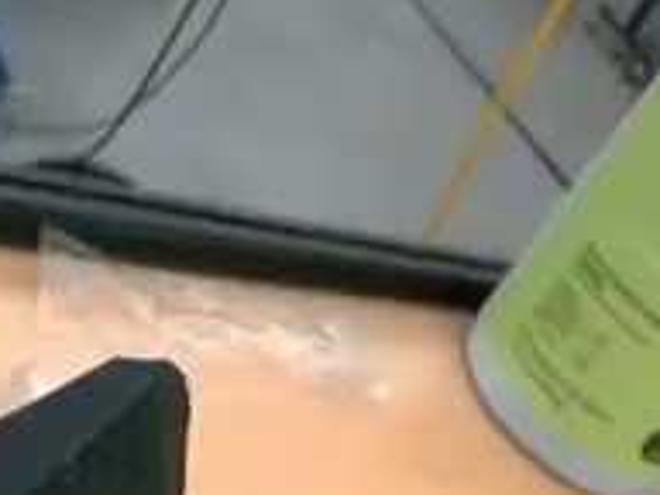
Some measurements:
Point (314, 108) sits 2.971 metres from the camera.
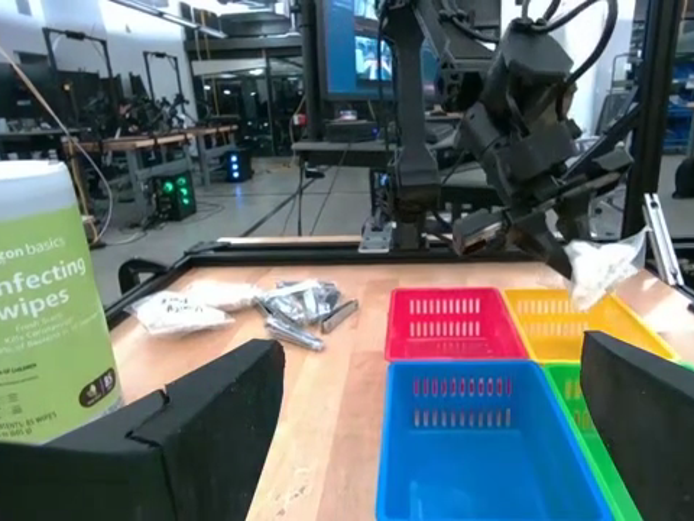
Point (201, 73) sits 5.074 metres from the camera.
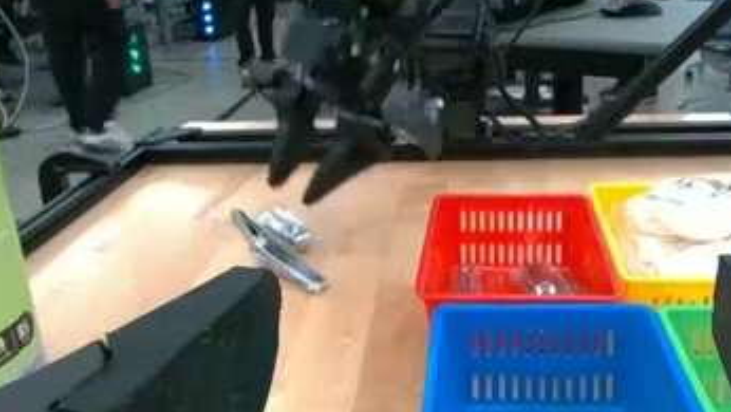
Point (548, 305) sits 0.373 metres from the camera.
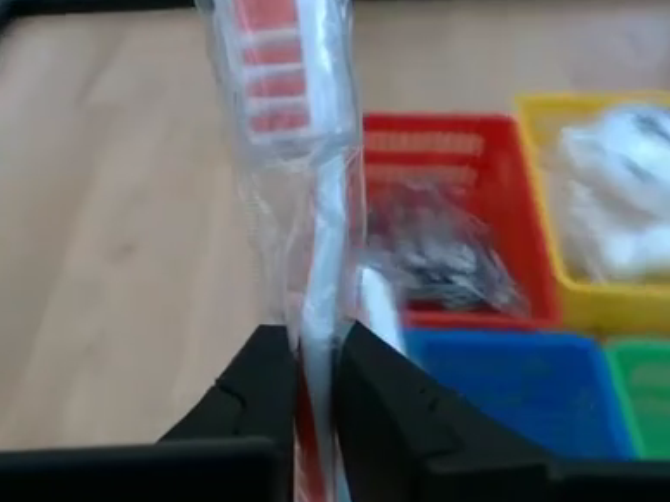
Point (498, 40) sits 0.524 metres from the camera.
